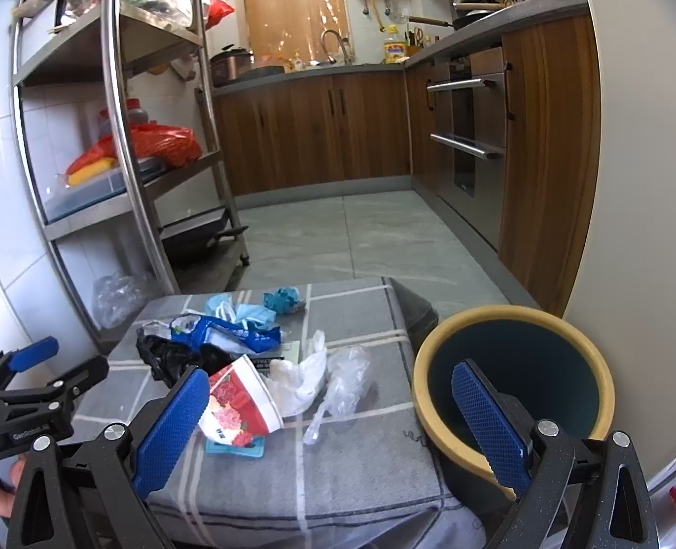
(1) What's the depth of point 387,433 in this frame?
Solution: 0.283 m
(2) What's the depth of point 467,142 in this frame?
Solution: 0.889 m
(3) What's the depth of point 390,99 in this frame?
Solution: 1.510 m
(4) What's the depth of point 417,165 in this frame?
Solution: 1.603 m
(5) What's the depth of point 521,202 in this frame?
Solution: 0.641 m
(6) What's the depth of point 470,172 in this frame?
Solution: 0.926 m
